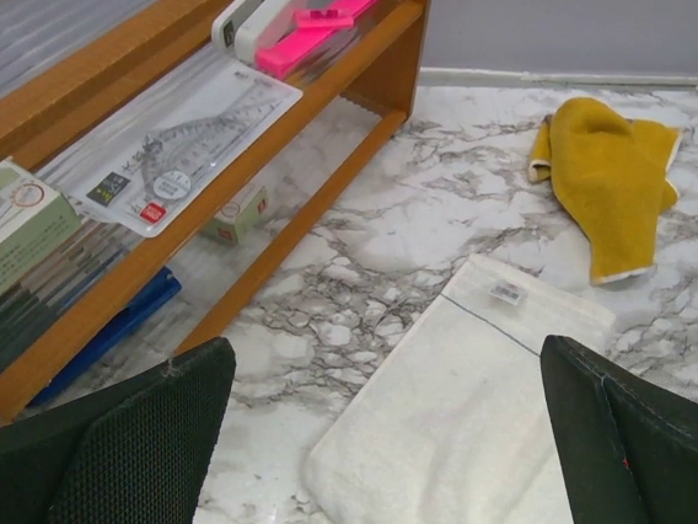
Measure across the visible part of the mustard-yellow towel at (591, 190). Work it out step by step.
True span ≈ 15.4 cm
Edges: (529, 167), (657, 215)
Span in pixels = √((657 − 529)² + (215 − 167)²) = 137 px
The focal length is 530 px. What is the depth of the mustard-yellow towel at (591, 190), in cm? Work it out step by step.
Distance from the camera = focal length × true span / span in pixels = 530 × 15.4 / 137 = 59.6 cm
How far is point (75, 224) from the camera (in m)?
0.336
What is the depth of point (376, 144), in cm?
59.7
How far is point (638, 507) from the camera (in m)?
0.090
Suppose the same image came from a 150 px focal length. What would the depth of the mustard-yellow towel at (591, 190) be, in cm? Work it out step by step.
Distance from the camera = focal length × true span / span in pixels = 150 × 15.4 / 137 = 16.9 cm
